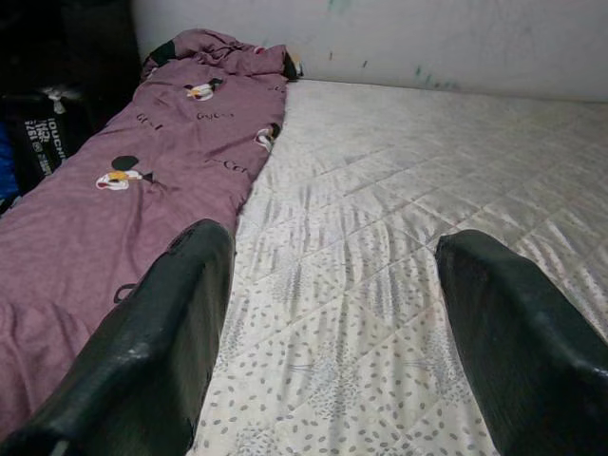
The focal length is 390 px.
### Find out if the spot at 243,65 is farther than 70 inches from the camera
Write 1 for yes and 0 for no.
0

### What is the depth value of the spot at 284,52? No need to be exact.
50 inches

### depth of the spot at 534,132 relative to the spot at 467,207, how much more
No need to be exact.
13 inches

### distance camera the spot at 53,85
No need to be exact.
44 inches

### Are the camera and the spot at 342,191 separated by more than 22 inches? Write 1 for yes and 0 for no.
1

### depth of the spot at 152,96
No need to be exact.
43 inches

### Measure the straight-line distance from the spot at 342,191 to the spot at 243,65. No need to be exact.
28 inches

